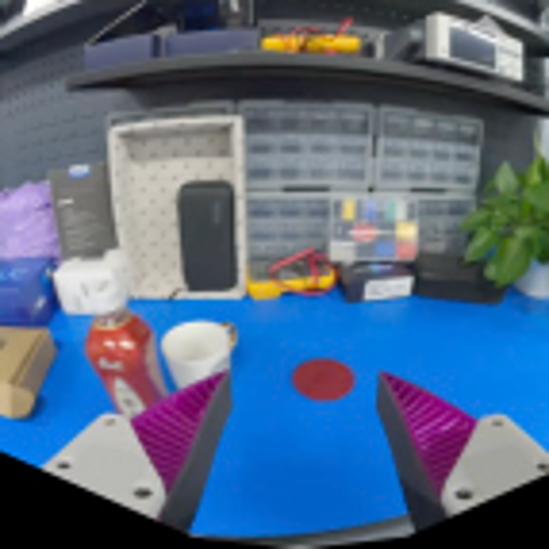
1. The blue table near (485, 355) nearer to the lens than the red-and-white container near (120, 351)? Yes or no?
no
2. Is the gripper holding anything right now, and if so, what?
No, the gripper is open and there is nothing between its fingers.
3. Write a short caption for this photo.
Robot gripper over a cluttered workbench
4. Say the depth of the small dark red disc near (324, 378). Use cm.
about 47.3 centimeters
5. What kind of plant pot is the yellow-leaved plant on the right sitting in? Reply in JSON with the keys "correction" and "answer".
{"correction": "The plant's leaves are green, not yellow.", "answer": "It is in a white pot."}
6. Give me the depth of the point near (28, 220). Use cm.
about 60.1 centimeters
7. Along the viewing direction, how far away is pixel (420, 236) in cm?
about 75.3 centimeters
